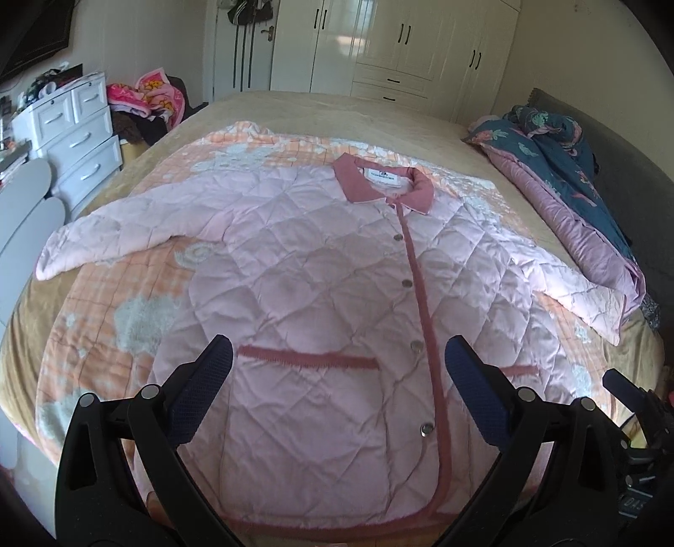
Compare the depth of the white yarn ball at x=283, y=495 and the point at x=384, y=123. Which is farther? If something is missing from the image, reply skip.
skip
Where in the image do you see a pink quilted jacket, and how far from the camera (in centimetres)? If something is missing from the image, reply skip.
x=320, y=269, 34 cm
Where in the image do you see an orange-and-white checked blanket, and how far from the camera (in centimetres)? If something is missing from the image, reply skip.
x=127, y=303, 26 cm
